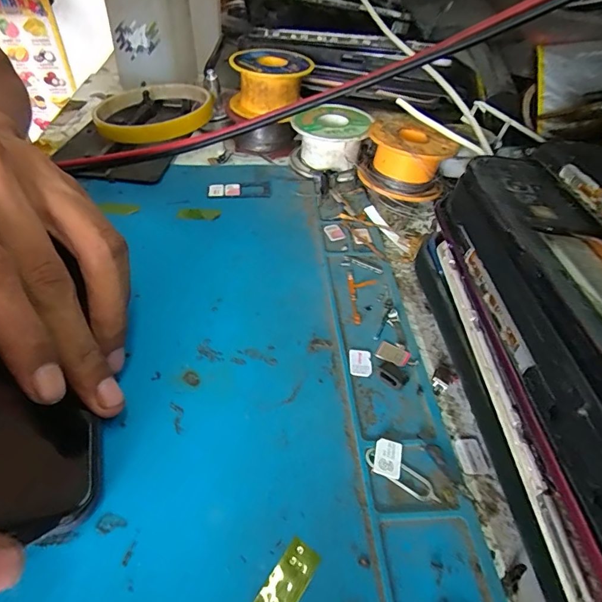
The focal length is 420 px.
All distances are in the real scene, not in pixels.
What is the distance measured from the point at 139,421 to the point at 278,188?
0.17m

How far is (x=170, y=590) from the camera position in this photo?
0.373 feet

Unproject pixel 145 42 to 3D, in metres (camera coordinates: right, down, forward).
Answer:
(-0.122, -0.204, 0.321)

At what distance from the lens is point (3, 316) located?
0.11m

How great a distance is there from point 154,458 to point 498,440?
109 mm

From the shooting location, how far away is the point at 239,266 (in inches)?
8.35

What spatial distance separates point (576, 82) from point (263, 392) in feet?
0.93

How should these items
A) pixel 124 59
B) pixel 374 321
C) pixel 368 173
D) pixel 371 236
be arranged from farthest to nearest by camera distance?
1. pixel 124 59
2. pixel 368 173
3. pixel 371 236
4. pixel 374 321

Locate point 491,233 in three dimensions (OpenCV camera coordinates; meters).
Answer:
(0.059, -0.021, 0.133)

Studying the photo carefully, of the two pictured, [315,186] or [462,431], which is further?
[315,186]

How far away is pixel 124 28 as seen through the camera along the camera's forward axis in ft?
1.04

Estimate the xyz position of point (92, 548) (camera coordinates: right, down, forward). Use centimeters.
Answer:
(-6.2, 7.3, 12.0)

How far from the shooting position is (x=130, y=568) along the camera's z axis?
0.384ft

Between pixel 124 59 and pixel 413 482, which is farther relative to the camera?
pixel 124 59

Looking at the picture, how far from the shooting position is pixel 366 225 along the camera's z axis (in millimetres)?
238

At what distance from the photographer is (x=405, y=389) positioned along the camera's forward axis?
164 millimetres

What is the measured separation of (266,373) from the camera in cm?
16.7

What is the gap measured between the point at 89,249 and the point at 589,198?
6.33 inches

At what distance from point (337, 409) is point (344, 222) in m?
0.12

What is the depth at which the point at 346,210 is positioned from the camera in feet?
0.81

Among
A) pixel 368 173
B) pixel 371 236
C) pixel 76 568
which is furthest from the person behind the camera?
pixel 368 173

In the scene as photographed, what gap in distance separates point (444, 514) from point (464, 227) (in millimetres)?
96

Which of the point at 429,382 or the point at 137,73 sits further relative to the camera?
the point at 137,73
